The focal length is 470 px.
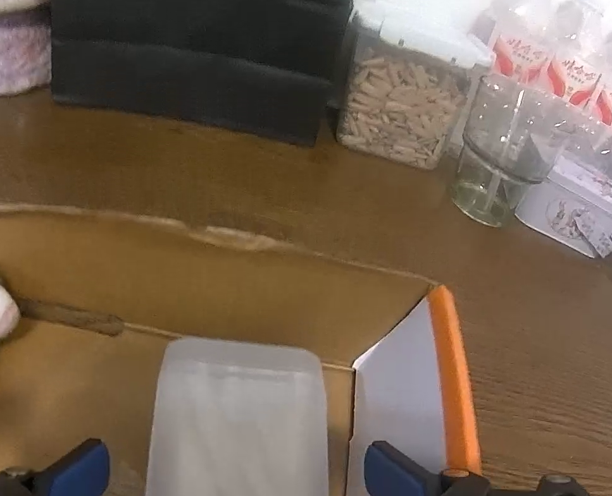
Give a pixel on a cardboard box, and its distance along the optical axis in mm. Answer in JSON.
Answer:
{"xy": [110, 239], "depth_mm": 184}

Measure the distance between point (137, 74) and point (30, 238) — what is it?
24.5 centimetres

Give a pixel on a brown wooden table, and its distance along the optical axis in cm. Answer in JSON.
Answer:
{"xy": [554, 321], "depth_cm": 31.2}

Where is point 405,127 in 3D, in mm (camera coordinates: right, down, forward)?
(87, -106, 393)

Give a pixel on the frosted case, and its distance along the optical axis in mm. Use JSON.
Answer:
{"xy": [237, 441], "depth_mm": 151}

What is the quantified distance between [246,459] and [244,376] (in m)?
0.03

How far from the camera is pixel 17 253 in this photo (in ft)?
0.62

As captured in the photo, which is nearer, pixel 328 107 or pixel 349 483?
pixel 349 483

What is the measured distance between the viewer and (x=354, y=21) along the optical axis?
343 millimetres

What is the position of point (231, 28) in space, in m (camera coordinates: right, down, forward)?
(-0.053, -0.180, 0.349)

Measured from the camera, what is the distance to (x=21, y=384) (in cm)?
18.1

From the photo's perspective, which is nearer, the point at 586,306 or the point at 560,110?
the point at 586,306

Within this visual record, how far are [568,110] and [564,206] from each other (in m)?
0.10

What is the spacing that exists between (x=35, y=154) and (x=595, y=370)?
1.484 ft

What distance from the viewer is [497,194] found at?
377mm

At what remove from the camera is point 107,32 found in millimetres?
355

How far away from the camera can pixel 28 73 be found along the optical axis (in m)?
0.40

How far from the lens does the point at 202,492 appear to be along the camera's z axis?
0.14 metres

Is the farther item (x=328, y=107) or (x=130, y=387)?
(x=328, y=107)

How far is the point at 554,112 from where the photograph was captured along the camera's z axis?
0.39m
